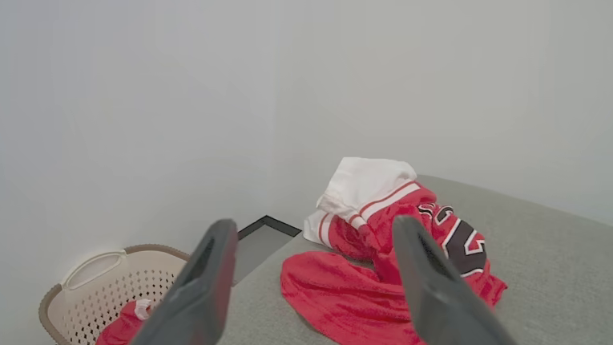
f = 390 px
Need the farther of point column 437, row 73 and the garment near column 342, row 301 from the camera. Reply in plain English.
My answer is point column 437, row 73.
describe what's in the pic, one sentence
Red and white clothing lies crumpled on a grey surface beside a beige laundry basket with some red fabric inside, with two blurry gripper fingers in the foreground.
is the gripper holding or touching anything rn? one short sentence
It doesn't appear to be holding anything; the fingers are open.
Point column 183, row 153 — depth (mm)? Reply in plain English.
It's about 763 mm away.
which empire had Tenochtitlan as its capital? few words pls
The Aztec Empire
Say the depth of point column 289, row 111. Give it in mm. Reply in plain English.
917 mm.
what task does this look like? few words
Sorting or moving laundry
